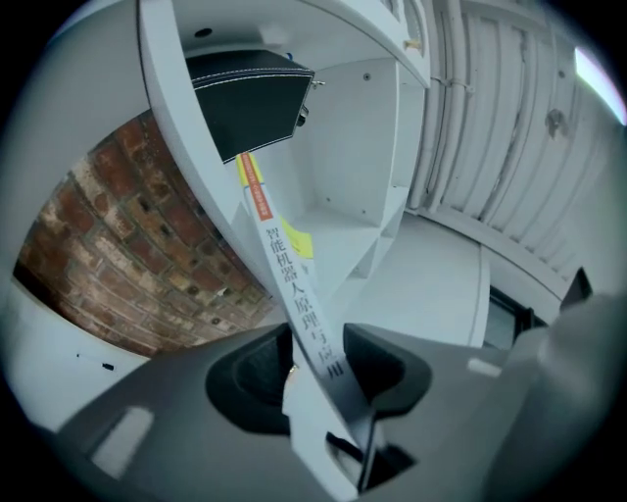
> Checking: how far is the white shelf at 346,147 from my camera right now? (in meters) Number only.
0.308
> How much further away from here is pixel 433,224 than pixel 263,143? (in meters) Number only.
1.118
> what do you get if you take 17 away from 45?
28
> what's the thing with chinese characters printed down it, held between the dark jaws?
a book
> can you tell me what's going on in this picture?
a fisheye view from a gripper holding a book by a white shelf unit, with a black case on the shelf, brickwork to the left and a white ridged ceiling with pipes.
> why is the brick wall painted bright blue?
the bricks aren't blue, they're reddish brown with some paler patches.
